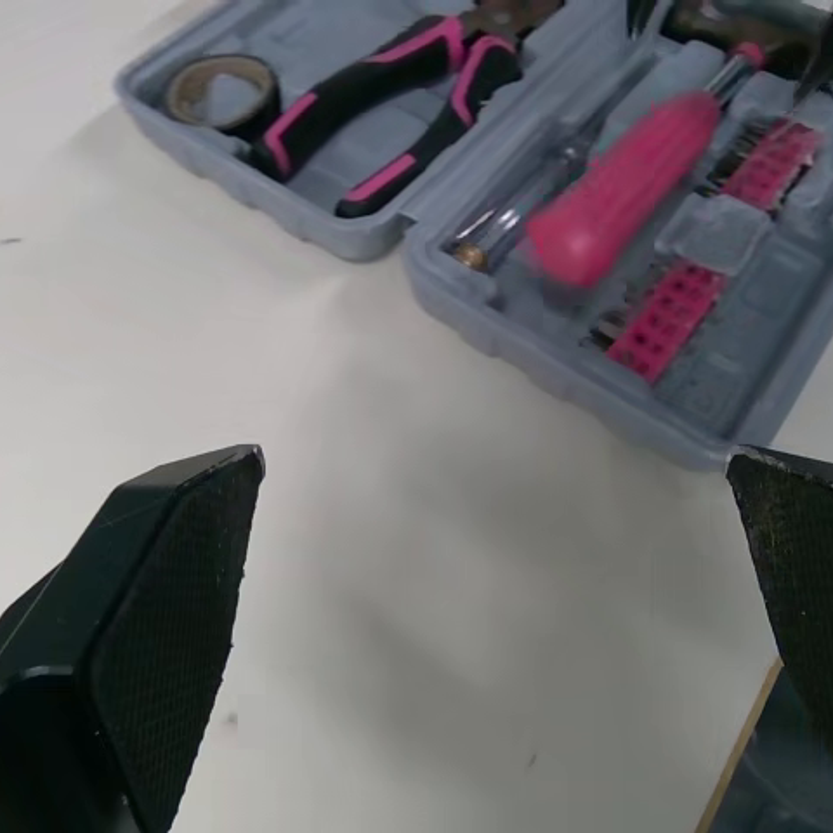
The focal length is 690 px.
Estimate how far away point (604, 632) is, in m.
0.18
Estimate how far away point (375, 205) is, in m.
0.22
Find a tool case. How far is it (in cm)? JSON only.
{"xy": [728, 391], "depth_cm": 20.0}
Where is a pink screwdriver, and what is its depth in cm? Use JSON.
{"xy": [580, 235], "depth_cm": 19.4}
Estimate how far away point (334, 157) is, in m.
0.24
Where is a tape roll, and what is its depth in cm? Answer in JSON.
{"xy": [191, 91], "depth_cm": 24.9}
